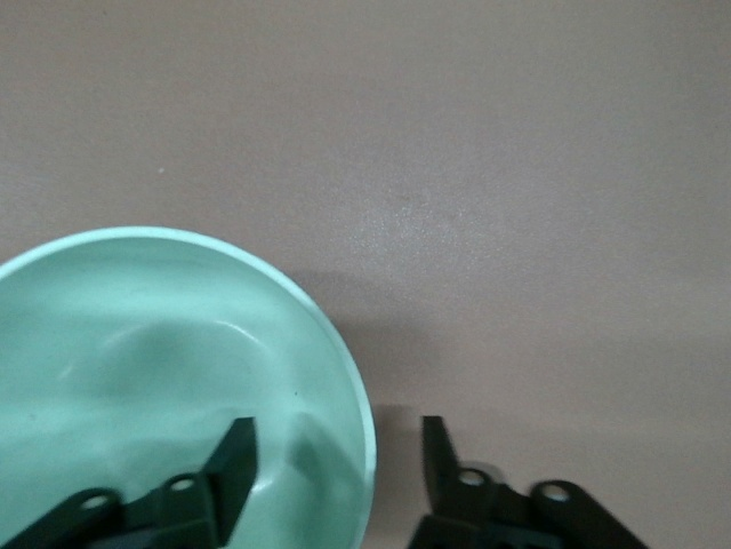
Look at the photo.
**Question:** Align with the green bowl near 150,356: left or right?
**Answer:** Left!

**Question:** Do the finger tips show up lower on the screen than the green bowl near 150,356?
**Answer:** Yes

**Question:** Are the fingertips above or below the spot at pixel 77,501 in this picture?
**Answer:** Above

